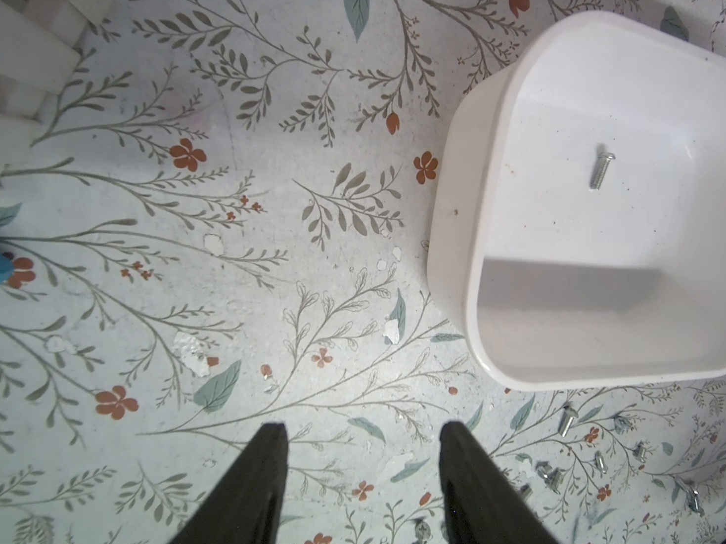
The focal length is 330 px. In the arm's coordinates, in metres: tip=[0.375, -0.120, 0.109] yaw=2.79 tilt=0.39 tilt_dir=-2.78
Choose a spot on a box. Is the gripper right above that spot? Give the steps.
Box: pixel (559, 316)
Going straight down, the gripper lands at: (318, 304)
Gap right in the image: about 0.174 m
Gap up in the image: about -0.026 m
Image right, in the arm's axes = (cos(yaw), sin(yaw)) = (cos(2.79), sin(2.79)) = (-0.939, 0.344)
Image up, in the arm's axes = (-sin(yaw), cos(yaw)) = (-0.344, -0.939)
Move = gap right * image right + gap up * image up = 0.174 * (-0.939, 0.344) + (-0.026) * (-0.344, -0.939) = (-0.154, 0.084) m
Target = tip + move = (0.375, -0.120) + (-0.154, 0.084) = (0.221, -0.036) m
Length of the move = sqrt((-0.154)^2 + 0.084^2) = 0.175 m
Lined up (within 0.02 m)? 0.175 >= 0.02, so no
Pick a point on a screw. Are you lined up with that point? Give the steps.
Screw: pixel (600, 171)
Going straight down, the gripper lands at: (318, 304)
Gap right in the image: about 0.188 m
Gap up in the image: about 0.071 m
Image right, in the arm's axes = (cos(yaw), sin(yaw)) = (cos(2.79), sin(2.79)) = (-0.939, 0.344)
Image up, in the arm's axes = (-sin(yaw), cos(yaw)) = (-0.344, -0.939)
Move = gap right * image right + gap up * image up = 0.188 * (-0.939, 0.344) + 0.071 * (-0.344, -0.939) = (-0.201, -0.002) m
Target = tip + move = (0.375, -0.120) + (-0.201, -0.002) = (0.174, -0.122) m
Length of the move = sqrt((-0.201)^2 + (-0.002)^2) = 0.201 m
Lined up (within 0.02 m)? 0.201 >= 0.02, so no
